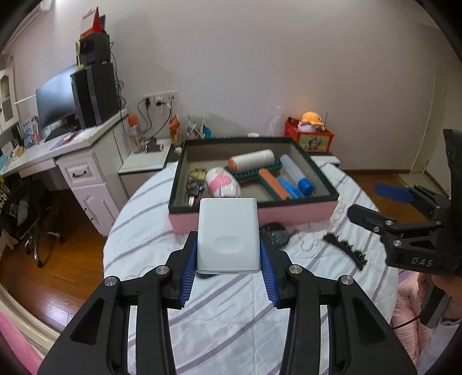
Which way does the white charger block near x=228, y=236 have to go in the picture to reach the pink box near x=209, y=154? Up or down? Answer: Up.
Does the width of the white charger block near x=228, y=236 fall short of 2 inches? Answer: Yes.
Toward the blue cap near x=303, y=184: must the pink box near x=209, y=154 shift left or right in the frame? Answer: Right.
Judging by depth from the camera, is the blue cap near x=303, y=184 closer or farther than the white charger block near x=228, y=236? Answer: Farther.
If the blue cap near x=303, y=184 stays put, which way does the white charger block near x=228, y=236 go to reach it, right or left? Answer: Right.
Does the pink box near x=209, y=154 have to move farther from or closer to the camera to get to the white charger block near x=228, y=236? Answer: Closer.
